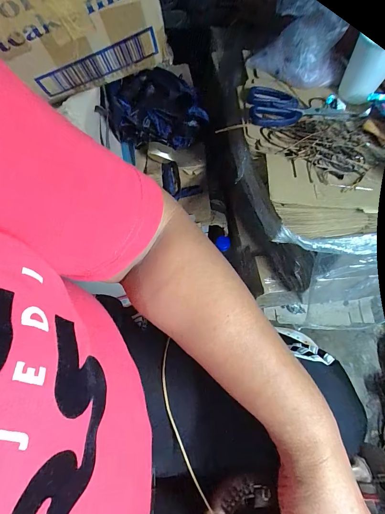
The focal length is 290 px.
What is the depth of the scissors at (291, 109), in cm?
43.2
